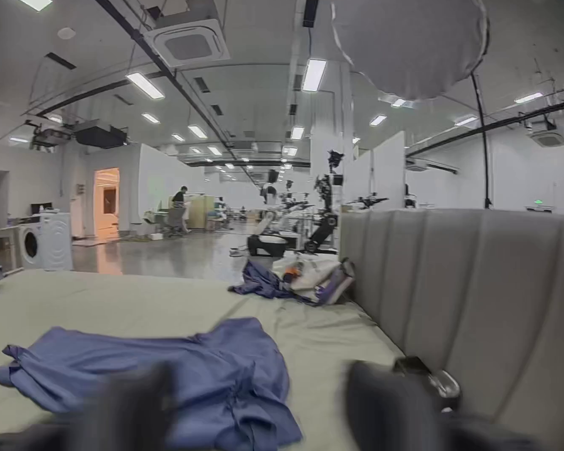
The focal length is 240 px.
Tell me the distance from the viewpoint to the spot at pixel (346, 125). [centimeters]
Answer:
604.6 centimeters
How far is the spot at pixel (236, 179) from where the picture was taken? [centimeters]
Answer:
765.3 centimeters
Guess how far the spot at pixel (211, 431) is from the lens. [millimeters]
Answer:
244 millimeters
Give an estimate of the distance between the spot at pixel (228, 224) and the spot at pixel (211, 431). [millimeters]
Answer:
7232 millimeters
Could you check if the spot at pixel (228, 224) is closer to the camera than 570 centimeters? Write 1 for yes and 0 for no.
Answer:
0
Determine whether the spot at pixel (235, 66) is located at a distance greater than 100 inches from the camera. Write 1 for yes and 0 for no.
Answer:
1
